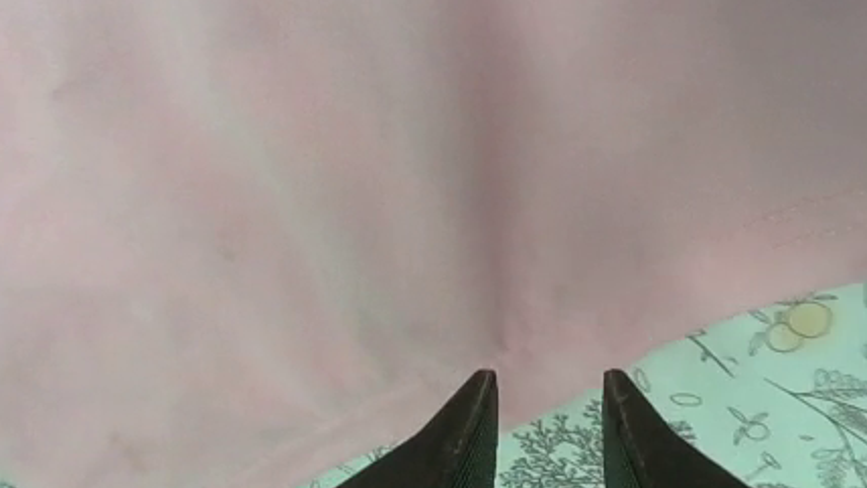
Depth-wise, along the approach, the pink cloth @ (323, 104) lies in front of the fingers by 5.6 centimeters.
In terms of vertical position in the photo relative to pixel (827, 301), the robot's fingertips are further down.
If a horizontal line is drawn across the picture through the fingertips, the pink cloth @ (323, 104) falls above it.
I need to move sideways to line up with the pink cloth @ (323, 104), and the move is 4.8 centimeters left.
